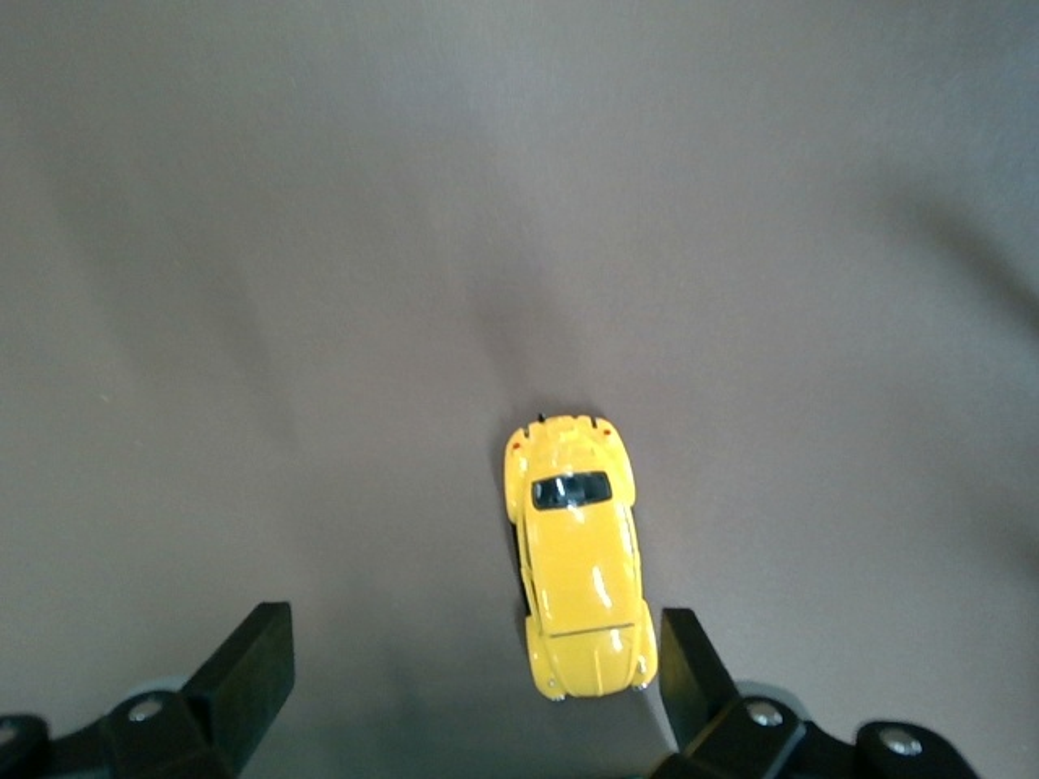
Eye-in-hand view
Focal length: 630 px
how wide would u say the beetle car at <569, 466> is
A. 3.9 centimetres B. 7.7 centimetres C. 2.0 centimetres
A.

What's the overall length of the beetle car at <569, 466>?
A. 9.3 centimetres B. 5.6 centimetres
A.

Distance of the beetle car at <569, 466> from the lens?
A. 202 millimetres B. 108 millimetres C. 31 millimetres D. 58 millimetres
A.

